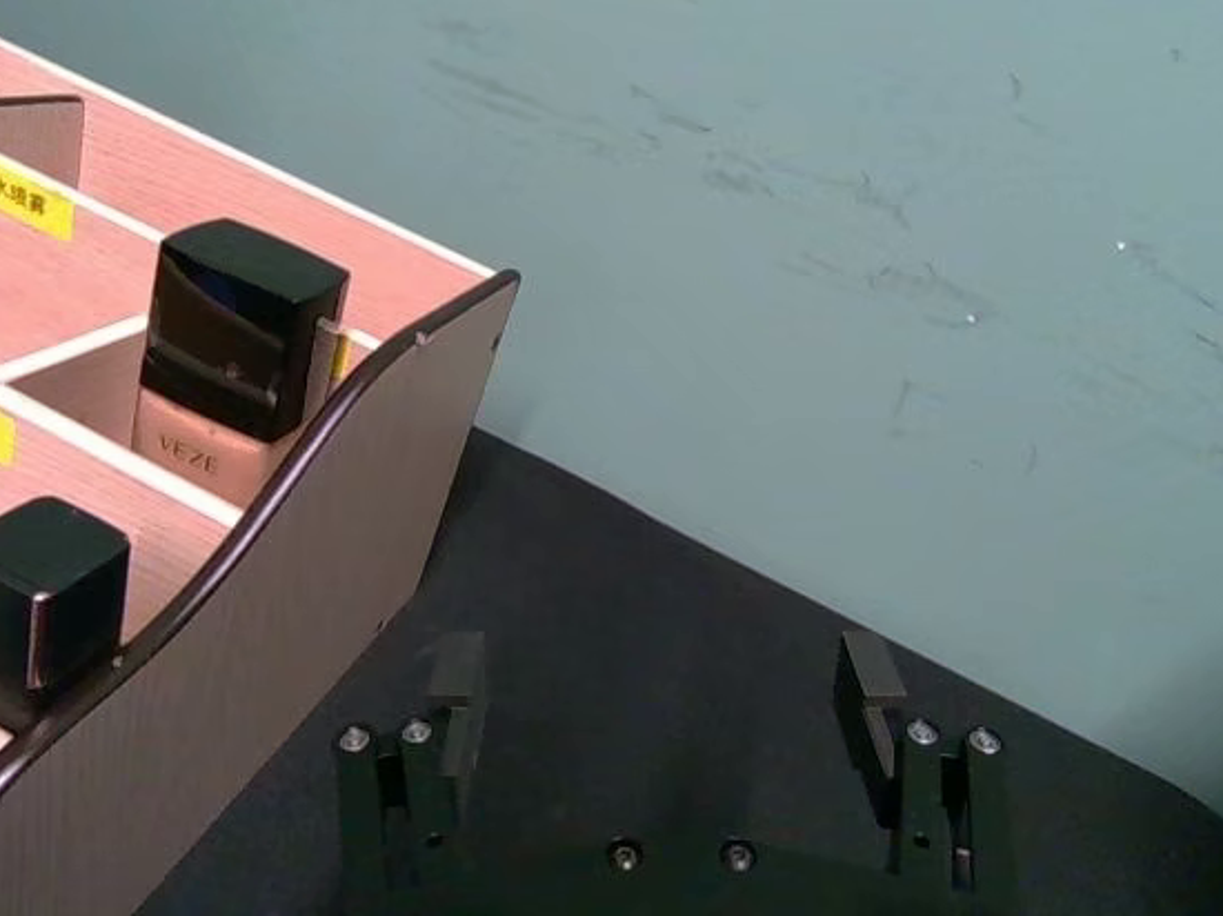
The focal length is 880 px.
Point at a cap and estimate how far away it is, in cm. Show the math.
Pixel: (243, 299)
Endpoints: (205, 416), (266, 235)
Apparent size = sqrt((266 - 205)**2 + (416 - 235)**2) = 191 px
Physical size ~ 4.6 cm
Distance from the camera = focal length * physical size / apparent size = 880 * 4.6 / 191 = 21.2 cm
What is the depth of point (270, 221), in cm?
28.9
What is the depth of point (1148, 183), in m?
0.340
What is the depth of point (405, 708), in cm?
28.6
